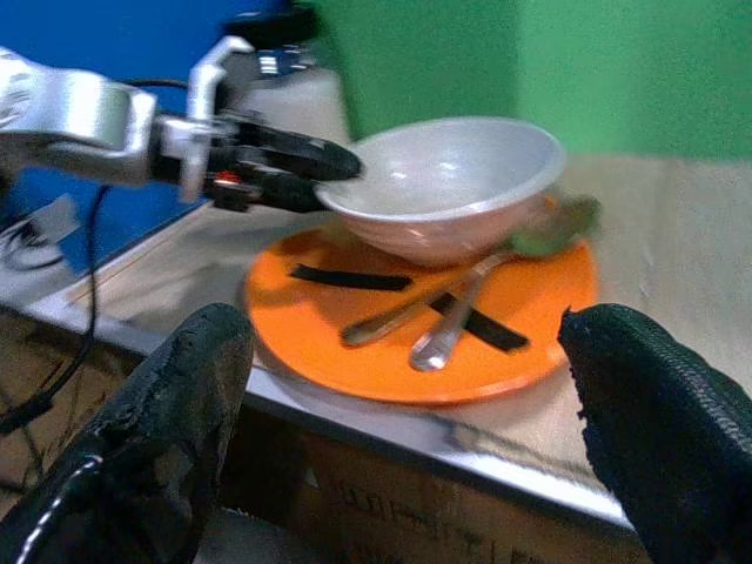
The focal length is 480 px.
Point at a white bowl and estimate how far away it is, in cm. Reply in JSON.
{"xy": [444, 187], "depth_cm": 36.7}
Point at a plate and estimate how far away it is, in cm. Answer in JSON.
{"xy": [299, 316], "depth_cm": 31.0}
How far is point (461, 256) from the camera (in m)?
0.291
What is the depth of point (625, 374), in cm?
7.7
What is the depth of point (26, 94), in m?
0.250
